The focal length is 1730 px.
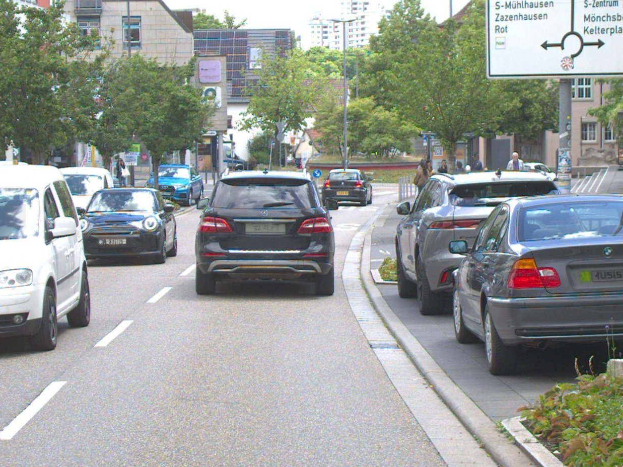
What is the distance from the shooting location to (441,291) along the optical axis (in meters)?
19.9

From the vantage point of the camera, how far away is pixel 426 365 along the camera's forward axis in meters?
15.4

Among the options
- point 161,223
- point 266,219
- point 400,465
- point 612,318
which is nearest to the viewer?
point 400,465

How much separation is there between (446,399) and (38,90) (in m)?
25.8

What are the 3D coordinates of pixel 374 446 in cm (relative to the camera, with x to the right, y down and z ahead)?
(39, 130, 1062)

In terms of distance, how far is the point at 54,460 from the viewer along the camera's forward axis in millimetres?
10065

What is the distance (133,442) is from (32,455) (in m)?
0.79

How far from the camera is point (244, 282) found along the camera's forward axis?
77.3 ft

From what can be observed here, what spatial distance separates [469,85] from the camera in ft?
127

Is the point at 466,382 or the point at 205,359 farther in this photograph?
the point at 205,359

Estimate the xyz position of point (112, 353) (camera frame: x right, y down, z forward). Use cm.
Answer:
(-184, 110, 1589)

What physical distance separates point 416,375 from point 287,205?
8.39 meters

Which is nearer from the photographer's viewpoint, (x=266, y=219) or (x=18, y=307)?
(x=18, y=307)

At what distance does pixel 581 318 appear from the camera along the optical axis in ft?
43.1

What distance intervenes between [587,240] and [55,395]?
4225 mm

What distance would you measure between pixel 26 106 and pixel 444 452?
27.6 meters

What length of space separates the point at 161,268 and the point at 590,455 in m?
21.1

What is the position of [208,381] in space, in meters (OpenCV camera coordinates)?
(-0.83, 1.18, 13.82)

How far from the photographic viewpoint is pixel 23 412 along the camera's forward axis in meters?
11.9

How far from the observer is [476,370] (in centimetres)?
1452

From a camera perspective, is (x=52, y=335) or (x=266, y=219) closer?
(x=52, y=335)

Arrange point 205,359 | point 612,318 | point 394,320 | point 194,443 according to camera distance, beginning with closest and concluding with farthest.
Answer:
point 194,443 → point 612,318 → point 205,359 → point 394,320

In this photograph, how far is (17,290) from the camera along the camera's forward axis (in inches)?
630
